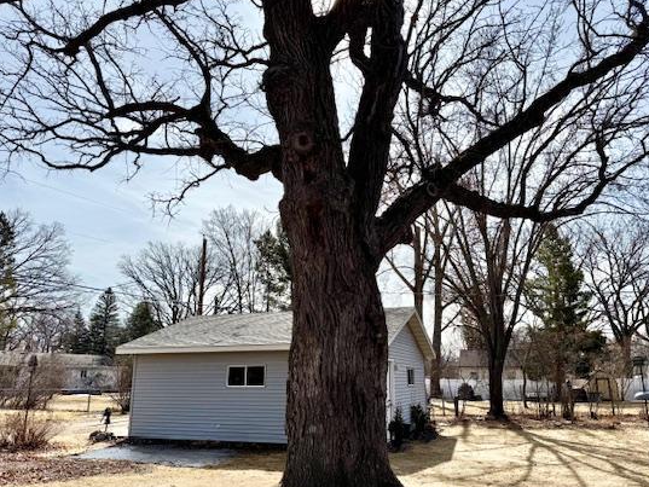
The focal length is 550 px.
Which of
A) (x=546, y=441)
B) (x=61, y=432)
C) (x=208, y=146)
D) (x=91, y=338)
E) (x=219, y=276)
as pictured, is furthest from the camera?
(x=91, y=338)

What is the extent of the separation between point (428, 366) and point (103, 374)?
1304 inches

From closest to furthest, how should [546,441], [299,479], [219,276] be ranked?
[299,479] → [546,441] → [219,276]

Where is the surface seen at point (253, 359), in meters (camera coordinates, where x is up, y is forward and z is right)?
(-3.04, 14.46, -1.87)

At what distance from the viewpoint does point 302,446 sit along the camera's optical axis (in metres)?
4.89

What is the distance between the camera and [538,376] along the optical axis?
80.3ft

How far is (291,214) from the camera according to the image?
17.0 feet

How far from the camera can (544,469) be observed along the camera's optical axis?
33.2ft

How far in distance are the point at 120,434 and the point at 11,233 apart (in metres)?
18.9

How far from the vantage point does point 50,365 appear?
27.7 m

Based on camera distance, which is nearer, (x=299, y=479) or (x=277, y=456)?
(x=299, y=479)

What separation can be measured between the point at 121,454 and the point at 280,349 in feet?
14.4

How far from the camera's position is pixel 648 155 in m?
8.51

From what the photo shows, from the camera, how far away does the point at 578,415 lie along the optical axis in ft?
74.6

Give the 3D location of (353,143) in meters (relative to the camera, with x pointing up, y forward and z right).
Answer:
(1.06, 5.84, 0.31)

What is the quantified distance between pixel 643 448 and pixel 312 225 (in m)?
12.1

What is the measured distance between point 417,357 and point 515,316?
450 centimetres

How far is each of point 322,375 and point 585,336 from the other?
71.0 feet

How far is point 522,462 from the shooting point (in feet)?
36.2

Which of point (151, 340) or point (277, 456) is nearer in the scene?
point (277, 456)

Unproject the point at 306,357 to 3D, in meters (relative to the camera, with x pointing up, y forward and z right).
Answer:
(-1.03, 4.99, -0.16)

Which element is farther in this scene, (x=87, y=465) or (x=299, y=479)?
(x=87, y=465)

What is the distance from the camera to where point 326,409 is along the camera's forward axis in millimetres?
4828
